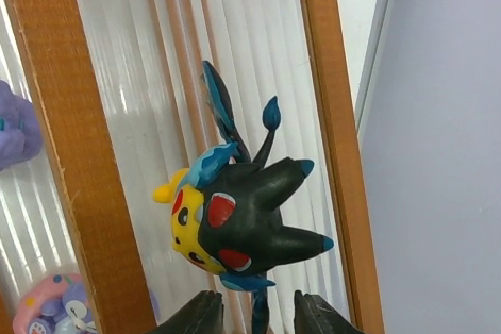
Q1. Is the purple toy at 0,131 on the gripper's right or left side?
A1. Left.

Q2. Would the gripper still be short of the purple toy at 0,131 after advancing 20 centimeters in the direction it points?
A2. No.

